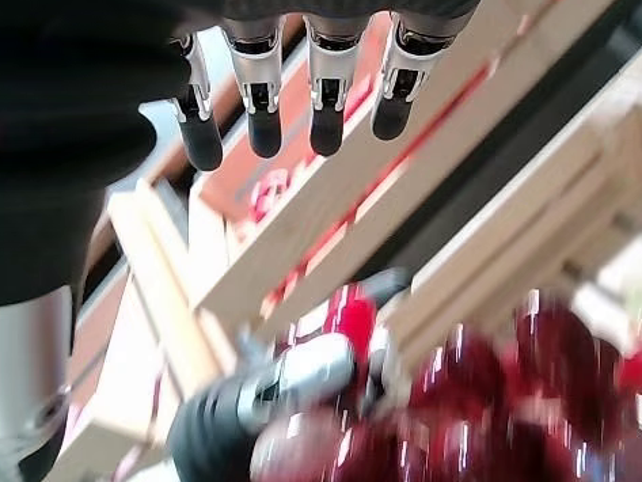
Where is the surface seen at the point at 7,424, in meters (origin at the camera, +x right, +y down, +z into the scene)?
(-0.060, 0.035, 0.079)

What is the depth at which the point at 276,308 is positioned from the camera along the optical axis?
0.468m

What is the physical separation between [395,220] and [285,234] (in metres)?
0.119

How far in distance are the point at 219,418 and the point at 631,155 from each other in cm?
47.2

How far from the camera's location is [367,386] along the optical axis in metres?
0.149

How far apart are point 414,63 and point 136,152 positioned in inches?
4.24

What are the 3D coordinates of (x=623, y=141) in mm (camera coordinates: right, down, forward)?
(290, -94, 439)

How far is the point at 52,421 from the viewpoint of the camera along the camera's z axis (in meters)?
0.088

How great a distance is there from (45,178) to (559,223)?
509 mm

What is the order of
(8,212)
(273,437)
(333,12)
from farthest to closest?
(273,437)
(333,12)
(8,212)

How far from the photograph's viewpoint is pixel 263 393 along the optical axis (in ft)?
0.511

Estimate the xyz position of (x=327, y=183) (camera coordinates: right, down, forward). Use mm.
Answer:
(7, -55, 431)

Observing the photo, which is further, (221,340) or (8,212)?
(221,340)

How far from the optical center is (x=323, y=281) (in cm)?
47.0

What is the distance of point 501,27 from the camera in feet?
1.384

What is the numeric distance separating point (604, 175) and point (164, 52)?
50.7cm

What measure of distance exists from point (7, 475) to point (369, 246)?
0.398 meters

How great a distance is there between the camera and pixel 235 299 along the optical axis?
44.8 cm

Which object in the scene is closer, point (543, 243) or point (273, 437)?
point (273, 437)

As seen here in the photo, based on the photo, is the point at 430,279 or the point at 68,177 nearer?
the point at 68,177

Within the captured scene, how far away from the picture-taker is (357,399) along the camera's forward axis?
14.5 centimetres

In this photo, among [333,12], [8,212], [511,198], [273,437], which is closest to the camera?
[8,212]

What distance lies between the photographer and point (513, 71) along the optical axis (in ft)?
1.442
